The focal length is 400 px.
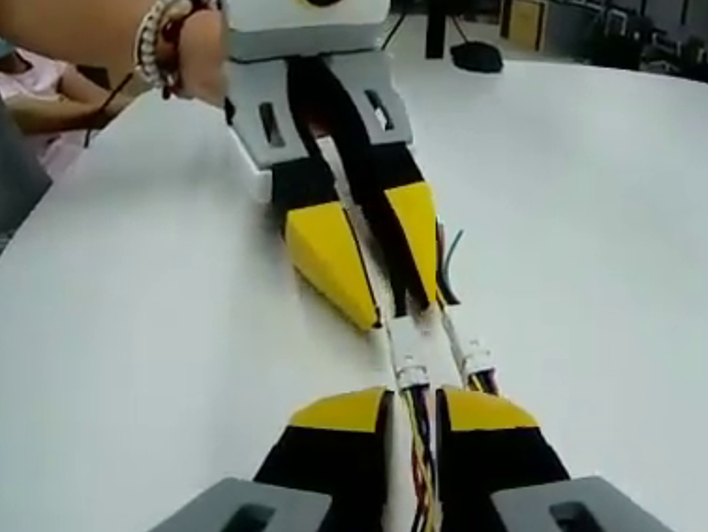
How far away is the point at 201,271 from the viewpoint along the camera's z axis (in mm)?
195

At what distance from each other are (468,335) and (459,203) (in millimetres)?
102

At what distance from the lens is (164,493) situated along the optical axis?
0.360ft

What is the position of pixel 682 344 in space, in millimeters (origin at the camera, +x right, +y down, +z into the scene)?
(146, 42, 133)

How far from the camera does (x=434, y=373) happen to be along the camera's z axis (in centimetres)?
14.4

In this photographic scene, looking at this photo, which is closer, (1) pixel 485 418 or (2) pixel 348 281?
(1) pixel 485 418

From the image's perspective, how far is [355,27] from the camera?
163 mm

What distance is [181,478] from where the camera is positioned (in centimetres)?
11.5

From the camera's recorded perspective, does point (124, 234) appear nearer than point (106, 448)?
No

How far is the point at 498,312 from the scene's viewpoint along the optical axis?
0.164 metres

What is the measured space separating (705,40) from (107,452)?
5.513 m

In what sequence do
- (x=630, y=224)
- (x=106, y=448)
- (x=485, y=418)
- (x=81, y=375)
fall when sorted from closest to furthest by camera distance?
1. (x=485, y=418)
2. (x=106, y=448)
3. (x=81, y=375)
4. (x=630, y=224)

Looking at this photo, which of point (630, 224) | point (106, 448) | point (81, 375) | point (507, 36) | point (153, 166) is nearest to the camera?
point (106, 448)

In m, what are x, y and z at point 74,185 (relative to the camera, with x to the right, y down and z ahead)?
(-0.250, -0.060, 0.282)

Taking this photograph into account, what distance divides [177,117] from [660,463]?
0.477 meters

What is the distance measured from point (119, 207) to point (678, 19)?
222.18 inches

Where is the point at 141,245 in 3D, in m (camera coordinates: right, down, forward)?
(-0.127, -0.009, 0.214)

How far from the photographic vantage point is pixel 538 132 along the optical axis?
1.018 feet

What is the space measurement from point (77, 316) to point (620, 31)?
5.510 m

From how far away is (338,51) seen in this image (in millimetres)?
177

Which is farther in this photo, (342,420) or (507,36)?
(507,36)

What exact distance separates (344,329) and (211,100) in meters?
0.155

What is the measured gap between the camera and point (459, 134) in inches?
12.08
